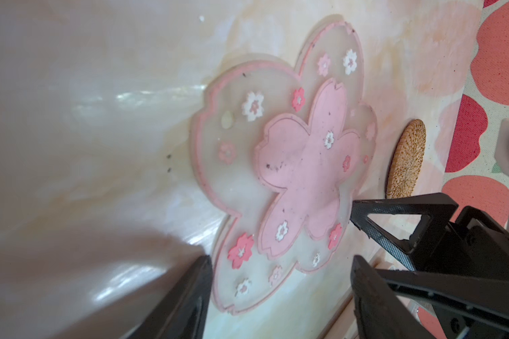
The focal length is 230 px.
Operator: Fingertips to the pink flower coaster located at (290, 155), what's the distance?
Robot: approx 5.0 cm
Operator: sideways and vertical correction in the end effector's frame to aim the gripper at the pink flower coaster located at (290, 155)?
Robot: right: 0.7 cm; up: 2.5 cm
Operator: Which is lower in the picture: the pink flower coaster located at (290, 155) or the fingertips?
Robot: the fingertips
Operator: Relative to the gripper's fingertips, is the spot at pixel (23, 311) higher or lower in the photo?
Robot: lower
